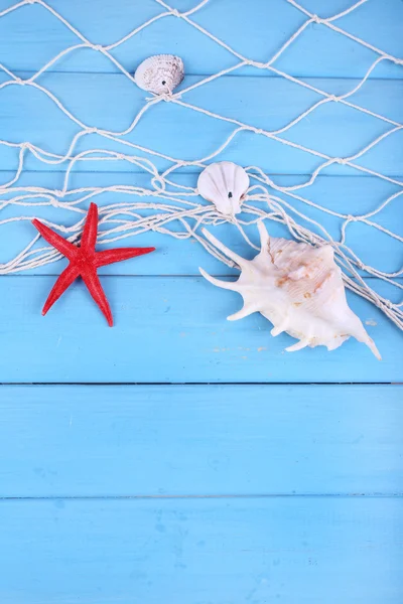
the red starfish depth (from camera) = 0.59 m
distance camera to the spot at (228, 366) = 0.61 m
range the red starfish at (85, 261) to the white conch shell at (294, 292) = 0.15 m
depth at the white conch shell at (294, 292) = 0.58 m
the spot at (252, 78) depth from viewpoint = 0.63 m
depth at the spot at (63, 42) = 0.63 m
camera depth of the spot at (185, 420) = 0.60 m
